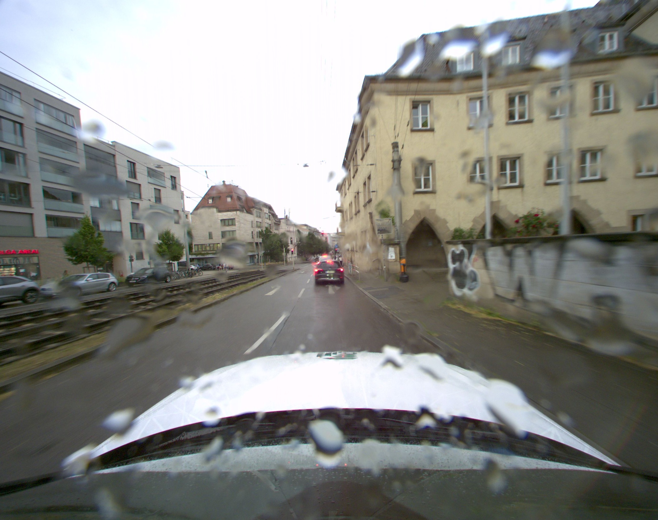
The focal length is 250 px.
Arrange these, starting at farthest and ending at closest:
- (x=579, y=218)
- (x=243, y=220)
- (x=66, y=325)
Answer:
(x=243, y=220)
(x=579, y=218)
(x=66, y=325)

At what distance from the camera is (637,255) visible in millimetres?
2933

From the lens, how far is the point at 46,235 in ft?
82.8

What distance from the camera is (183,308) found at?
783 centimetres

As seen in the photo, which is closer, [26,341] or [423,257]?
[26,341]

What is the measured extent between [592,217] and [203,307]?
70.5 ft

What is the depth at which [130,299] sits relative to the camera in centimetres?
1150

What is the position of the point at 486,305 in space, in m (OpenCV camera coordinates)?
(3.54, 1.06, 5.69)

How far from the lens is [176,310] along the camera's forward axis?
7721mm

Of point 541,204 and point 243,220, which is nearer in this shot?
point 541,204

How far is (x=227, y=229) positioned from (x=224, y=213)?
14.3ft

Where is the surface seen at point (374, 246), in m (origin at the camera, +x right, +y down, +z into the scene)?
(3.12, -0.87, 18.89)

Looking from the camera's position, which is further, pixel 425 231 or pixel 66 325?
pixel 425 231

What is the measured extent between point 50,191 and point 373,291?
37.9 meters

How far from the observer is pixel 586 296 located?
354 cm

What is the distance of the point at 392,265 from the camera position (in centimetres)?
1380

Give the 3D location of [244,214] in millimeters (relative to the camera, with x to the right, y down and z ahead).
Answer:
(-24566, -11908, 68107)

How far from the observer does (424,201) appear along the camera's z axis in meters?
15.8

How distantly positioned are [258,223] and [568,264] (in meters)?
77.5

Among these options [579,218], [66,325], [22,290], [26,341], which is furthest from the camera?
[579,218]

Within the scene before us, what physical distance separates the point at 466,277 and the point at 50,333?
35.0 feet

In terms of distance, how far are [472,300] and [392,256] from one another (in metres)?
7.56

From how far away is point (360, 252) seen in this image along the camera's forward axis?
24062 mm
